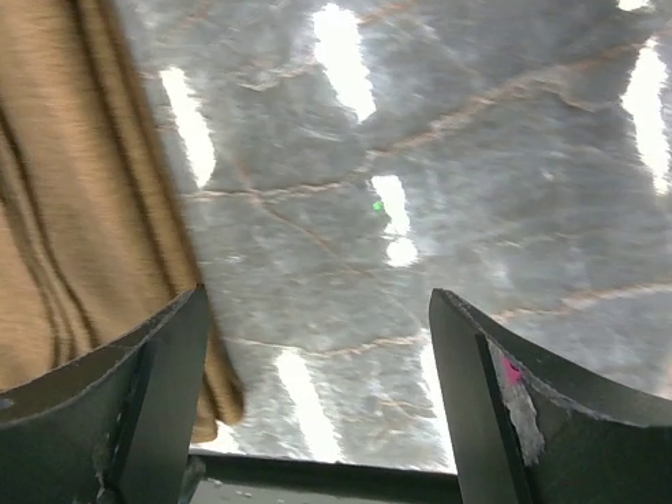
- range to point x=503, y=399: 9.1 cm
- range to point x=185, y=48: 17.7 cm
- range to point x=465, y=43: 14.6 cm
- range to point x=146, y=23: 17.7 cm
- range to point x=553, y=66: 14.2 cm
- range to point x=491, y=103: 15.2 cm
